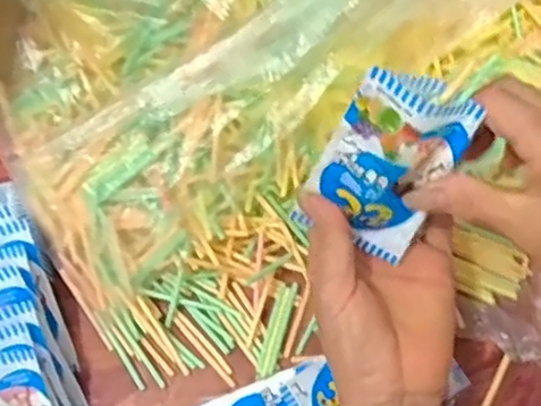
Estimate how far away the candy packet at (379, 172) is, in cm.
35.7
